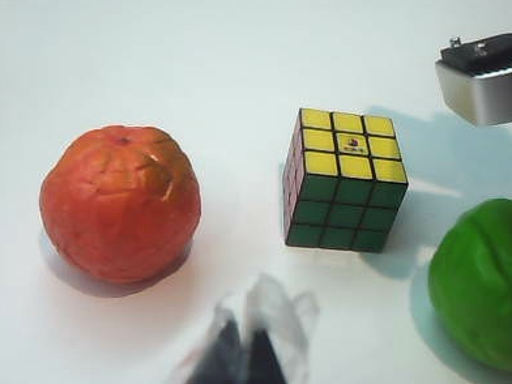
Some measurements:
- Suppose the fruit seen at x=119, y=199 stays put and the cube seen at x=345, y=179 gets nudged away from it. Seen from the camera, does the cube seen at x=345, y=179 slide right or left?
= right
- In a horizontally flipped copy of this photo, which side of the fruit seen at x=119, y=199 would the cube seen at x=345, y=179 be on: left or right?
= left
